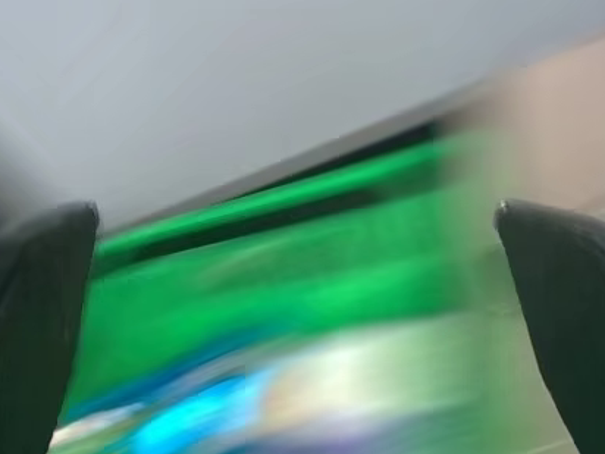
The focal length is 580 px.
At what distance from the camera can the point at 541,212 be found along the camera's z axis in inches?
3.72

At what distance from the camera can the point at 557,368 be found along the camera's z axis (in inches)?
3.56

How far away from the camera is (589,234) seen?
8.1 cm

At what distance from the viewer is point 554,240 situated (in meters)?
0.088

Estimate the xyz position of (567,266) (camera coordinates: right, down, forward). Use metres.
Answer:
(0.037, 0.005, 0.085)

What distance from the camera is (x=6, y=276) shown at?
0.066m

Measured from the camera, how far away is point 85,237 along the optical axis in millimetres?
95

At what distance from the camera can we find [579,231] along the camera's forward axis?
8.3 centimetres

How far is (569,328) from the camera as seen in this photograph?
0.086 metres

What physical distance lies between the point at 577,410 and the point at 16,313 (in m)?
0.075

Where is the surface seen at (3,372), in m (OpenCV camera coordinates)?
(-0.033, 0.016, 0.062)

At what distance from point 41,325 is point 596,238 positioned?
7.3cm

